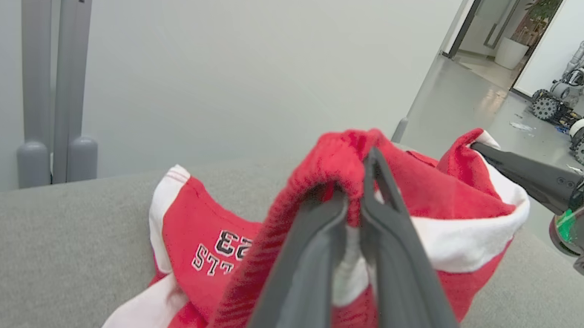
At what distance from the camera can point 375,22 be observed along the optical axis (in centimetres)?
87.6

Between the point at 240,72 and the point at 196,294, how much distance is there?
1.777 ft

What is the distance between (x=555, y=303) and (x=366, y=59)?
0.697 m

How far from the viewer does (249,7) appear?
0.670 m

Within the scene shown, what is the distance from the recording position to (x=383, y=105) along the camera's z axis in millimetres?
1103

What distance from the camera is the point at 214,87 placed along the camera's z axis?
2.419ft

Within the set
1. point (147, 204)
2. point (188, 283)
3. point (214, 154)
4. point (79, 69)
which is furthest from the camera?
point (214, 154)

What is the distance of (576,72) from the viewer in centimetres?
312.9

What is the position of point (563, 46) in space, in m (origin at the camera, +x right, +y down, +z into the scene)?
(2.872, -1.242, 3.380)

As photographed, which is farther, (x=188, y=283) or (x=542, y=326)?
(x=542, y=326)

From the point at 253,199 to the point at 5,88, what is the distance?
1.335 ft

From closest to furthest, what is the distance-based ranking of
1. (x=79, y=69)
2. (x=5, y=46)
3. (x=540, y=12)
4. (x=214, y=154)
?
(x=5, y=46)
(x=79, y=69)
(x=214, y=154)
(x=540, y=12)

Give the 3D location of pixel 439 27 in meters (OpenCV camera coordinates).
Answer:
(0.448, -0.417, 1.025)

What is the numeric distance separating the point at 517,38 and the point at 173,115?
189.72 inches

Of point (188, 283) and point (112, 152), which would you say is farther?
point (112, 152)

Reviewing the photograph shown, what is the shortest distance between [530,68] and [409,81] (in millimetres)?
3544

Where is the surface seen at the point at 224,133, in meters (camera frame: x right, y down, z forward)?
(-0.146, -0.070, 0.823)

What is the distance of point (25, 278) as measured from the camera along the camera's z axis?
0.930 feet

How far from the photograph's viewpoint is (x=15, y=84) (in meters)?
0.550

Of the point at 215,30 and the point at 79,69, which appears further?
the point at 215,30

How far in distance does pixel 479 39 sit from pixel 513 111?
5.441 ft

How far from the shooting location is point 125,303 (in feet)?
0.937

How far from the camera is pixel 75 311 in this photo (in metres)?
0.272
